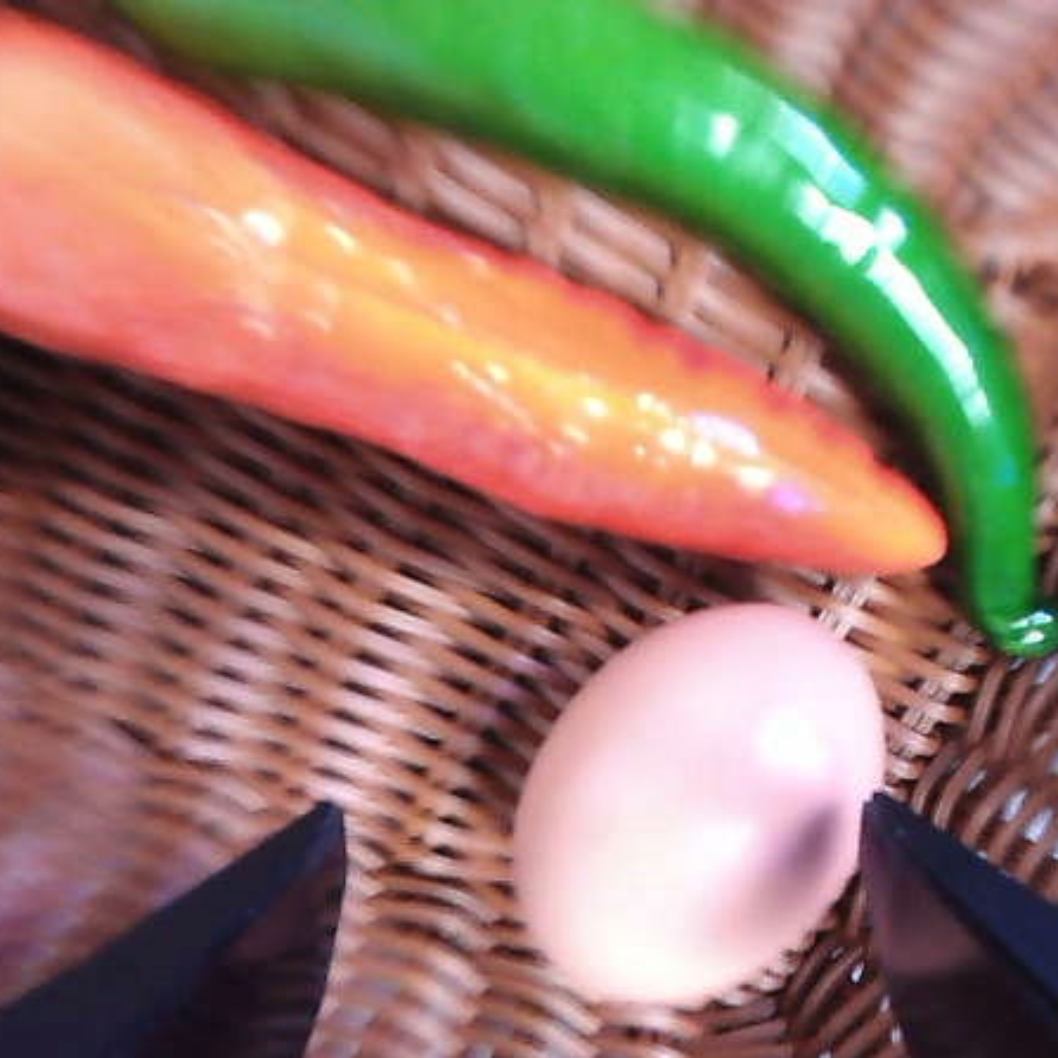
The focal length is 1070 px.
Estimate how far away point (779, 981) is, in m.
0.19
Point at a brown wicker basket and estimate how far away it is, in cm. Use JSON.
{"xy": [155, 616], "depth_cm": 17.4}
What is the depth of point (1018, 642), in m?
0.17
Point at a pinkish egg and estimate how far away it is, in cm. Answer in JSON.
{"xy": [697, 791], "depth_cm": 13.7}
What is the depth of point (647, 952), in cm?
14.1
